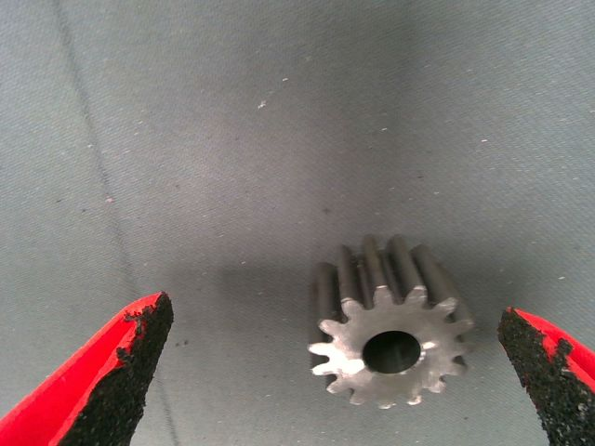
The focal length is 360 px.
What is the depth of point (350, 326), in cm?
8.4
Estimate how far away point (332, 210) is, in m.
0.099
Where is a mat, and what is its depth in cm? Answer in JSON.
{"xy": [280, 139], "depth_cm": 9.0}
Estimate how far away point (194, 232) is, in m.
0.102
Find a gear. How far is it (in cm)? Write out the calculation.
Location: (390, 348)
Endpoints: (386, 407), (396, 237)
Apparent span = sqrt((396 - 386)^2 + (407 - 237)^2) = 170 px
Physical span ≈ 4.6 cm
Depth = focal length * physical span / apparent span = 360 * 4.6 / 170 = 9.7 cm
